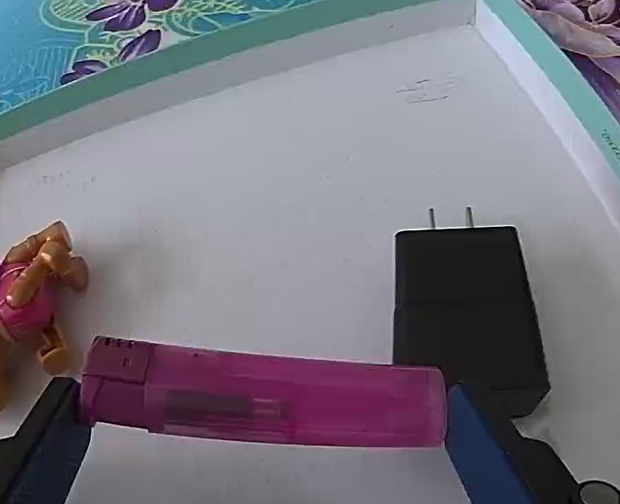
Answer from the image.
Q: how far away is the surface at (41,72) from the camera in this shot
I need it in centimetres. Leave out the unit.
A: 27.5
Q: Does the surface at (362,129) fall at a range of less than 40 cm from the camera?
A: yes
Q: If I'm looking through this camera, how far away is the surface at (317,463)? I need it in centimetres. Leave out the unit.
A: 15.6
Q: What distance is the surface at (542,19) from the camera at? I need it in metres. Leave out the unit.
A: 0.239
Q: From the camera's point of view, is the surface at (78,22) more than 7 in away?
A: yes
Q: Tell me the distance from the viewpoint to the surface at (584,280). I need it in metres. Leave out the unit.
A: 0.173
